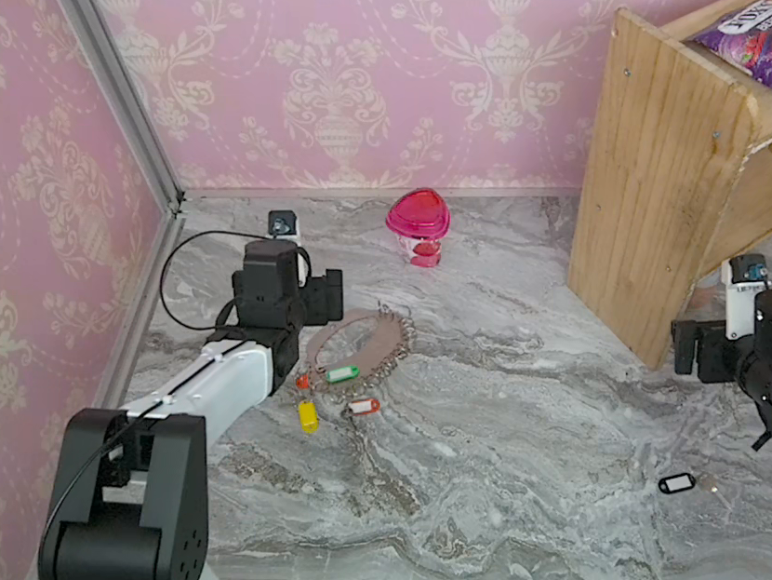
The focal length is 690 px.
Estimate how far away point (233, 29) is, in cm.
102.7
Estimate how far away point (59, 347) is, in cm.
94.8
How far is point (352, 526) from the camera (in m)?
0.86
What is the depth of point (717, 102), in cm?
67.5
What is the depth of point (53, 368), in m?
0.93
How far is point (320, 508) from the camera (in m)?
0.88
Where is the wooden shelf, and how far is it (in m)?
(688, 171), 0.754 m
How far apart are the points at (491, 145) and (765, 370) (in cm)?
63.6
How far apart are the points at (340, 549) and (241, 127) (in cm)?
70.4
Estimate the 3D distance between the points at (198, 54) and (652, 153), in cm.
70.9
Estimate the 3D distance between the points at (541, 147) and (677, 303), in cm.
42.8
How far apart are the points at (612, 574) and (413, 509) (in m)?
0.25
